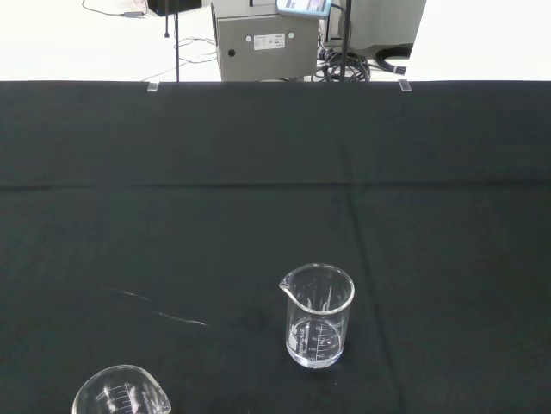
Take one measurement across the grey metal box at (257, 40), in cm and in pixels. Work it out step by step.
True span ≈ 41.3 cm
Edge pixels: (216, 40), (317, 40)
Span in pixels = 317 - 216 = 101 px
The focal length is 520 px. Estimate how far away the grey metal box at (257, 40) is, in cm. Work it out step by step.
Distance = focal length · true span / span in pixels = 520 · 41.3 / 101 = 212.6 cm
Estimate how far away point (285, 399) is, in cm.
53.4
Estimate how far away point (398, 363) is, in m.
0.569
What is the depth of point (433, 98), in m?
1.010
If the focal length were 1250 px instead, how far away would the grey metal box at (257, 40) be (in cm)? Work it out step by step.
Distance = focal length · true span / span in pixels = 1250 · 41.3 / 101 = 511.1 cm
